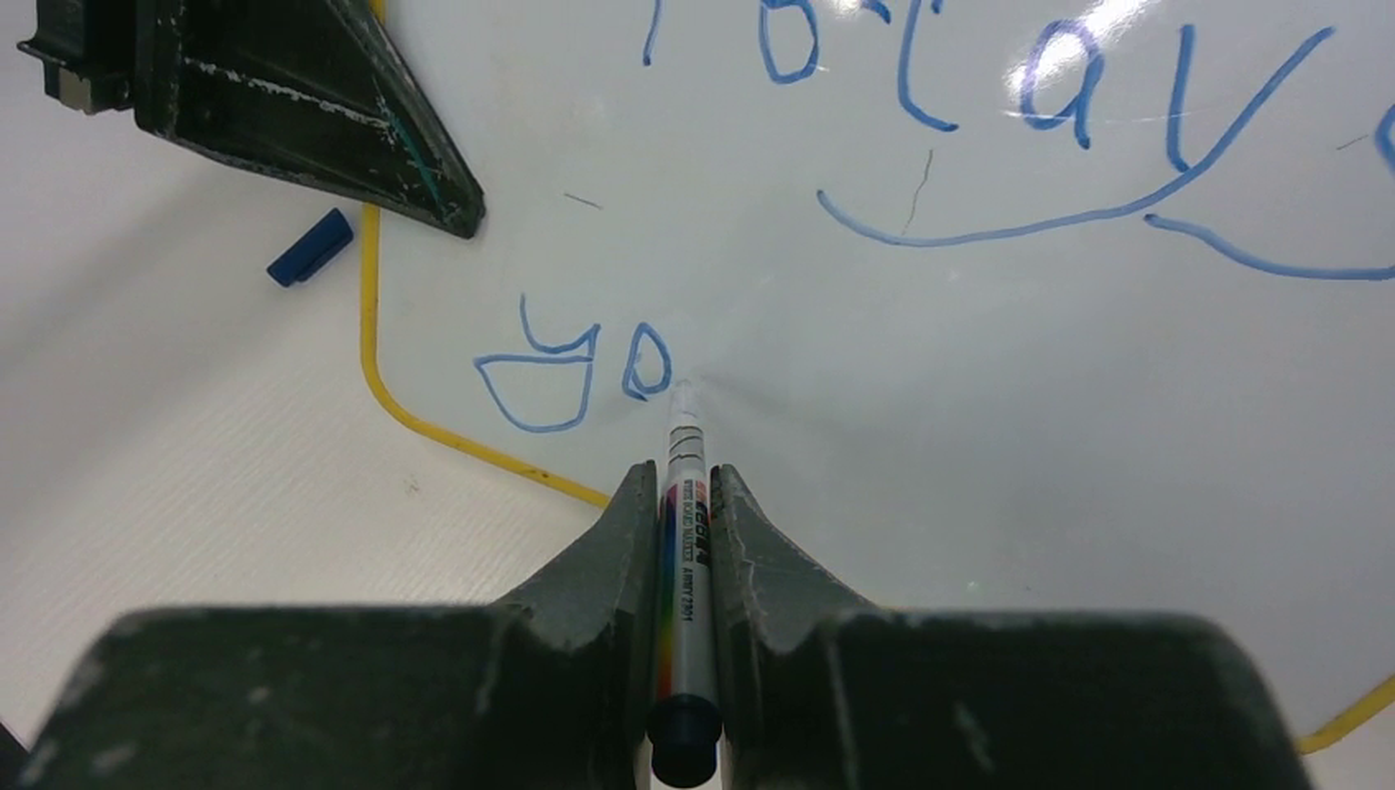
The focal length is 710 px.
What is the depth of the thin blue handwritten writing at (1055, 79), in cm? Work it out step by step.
Physical size ≈ 1.7 cm
Edge pixels: (1023, 74), (1094, 87)
Size in pixels = √((1094 - 1023)² + (87 - 74)²) = 72 px
Depth = focal length × physical size / size in pixels = 710 × 1.7 / 72 = 16.8 cm
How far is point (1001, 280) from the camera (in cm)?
19.2
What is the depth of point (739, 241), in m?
0.207
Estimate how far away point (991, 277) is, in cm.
19.2
